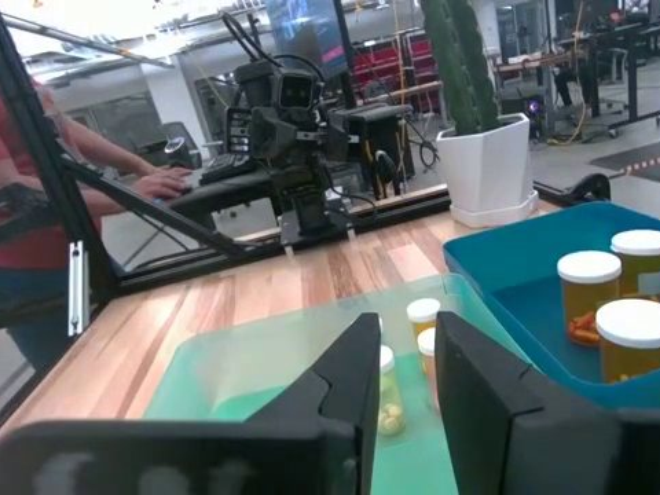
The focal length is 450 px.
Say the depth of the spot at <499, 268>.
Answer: ~0.477 meters
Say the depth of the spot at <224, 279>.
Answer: ~0.761 meters
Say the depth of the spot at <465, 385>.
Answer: ~0.073 meters
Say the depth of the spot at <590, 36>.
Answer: ~3.636 meters
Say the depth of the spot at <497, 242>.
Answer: ~0.471 meters
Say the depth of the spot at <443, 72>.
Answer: ~0.671 meters
